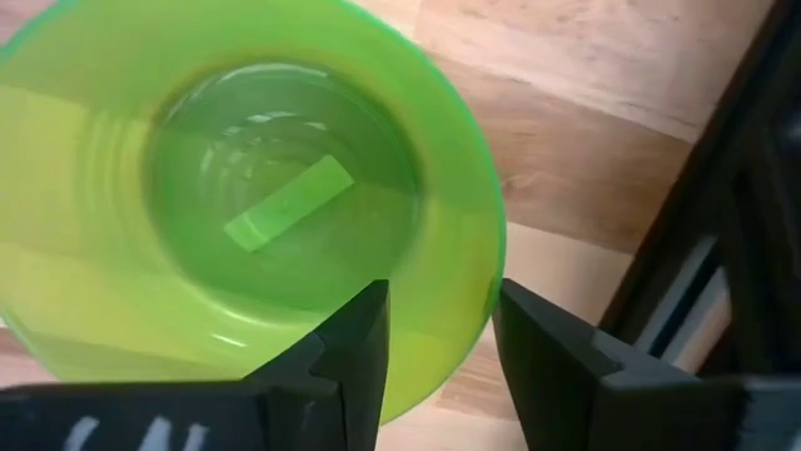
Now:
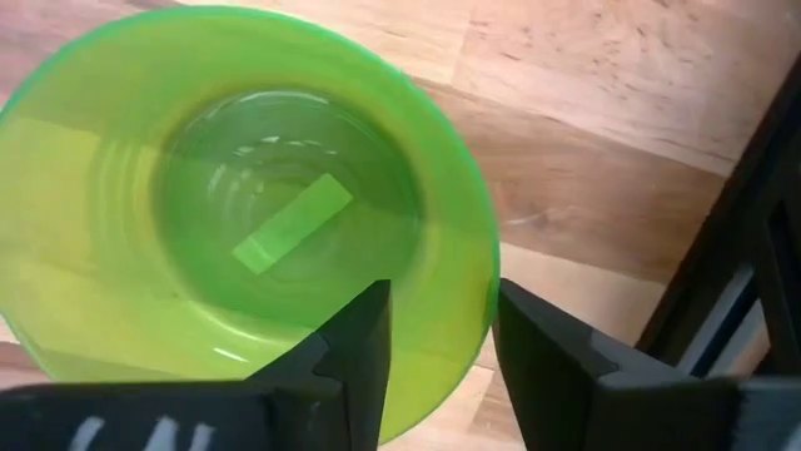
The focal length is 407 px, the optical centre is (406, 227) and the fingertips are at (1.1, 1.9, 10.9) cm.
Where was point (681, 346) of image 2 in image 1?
[642, 320]
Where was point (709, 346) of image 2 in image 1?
[669, 319]
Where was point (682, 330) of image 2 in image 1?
[646, 301]
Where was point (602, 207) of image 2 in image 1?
[570, 173]
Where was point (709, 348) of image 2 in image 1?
[669, 322]
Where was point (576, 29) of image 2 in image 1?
out of view
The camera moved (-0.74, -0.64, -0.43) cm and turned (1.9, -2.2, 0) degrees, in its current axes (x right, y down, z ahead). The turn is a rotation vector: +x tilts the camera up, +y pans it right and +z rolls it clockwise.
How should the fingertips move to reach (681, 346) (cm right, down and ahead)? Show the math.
Same point in image 1: (642, 320)
Lens distortion: small, but the parallax is too slight for a reliable depth
Estimated depth ≈ 14.1 cm
Right of the camera ≈ 9.7 cm
Down from the camera ≈ 4.2 cm
Offset = (right, down, depth) - fingertips = (9.7, 4.2, 14.1) - (1.1, 1.9, 10.9) = (8.6, 2.3, 3.2) cm
Would the fingertips close on that exact spot? no
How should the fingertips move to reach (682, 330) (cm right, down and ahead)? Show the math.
Same point in image 1: (646, 301)
Lens distortion: small
With the camera's turn undone = (646, 301) rotated by (-1.9, 2.2, 0) degrees = (669, 317)
Shift in x = 669 - 682 = -13 px
Pixels from centre = 669 - 406 = 263 px
Depth = (focal length * move right - pixels from centre * move ahead) / shift = (407 * (-0.74) - 263 * (-0.43)) / (-13) = (-301.18 - (-113.09)) / (-13) = -188.09 / (-13) = 14.5 cm
Right of the camera ≈ 10.0 cm
Down from the camera ≈ 3.7 cm
Offset = (right, down, depth) - fingertips = (10.0, 3.7, 14.5) - (1.1, 1.9, 10.9) = (8.9, 1.8, 3.6) cm
Would the fingertips close on that exact spot? no
